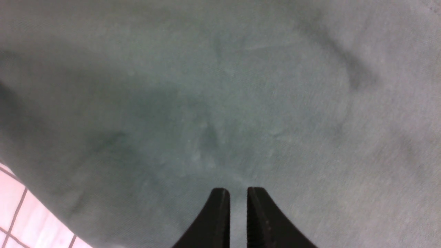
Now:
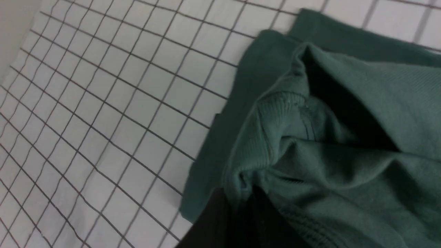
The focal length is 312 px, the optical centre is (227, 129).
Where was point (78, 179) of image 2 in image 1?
out of view
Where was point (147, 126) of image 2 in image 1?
out of view
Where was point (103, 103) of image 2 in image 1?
out of view
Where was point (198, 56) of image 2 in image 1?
out of view
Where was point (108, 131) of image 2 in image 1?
out of view
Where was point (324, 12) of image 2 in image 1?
out of view
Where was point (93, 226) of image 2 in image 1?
out of view
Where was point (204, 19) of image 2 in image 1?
out of view
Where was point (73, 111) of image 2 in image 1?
out of view
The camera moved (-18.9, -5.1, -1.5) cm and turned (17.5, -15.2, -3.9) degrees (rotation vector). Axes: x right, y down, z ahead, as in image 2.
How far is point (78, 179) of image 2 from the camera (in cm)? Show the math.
In image 1: out of view, so can't triangulate
Depth ≈ 39.3 cm
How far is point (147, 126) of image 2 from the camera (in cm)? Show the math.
In image 1: out of view, so can't triangulate
Depth ≈ 37.4 cm
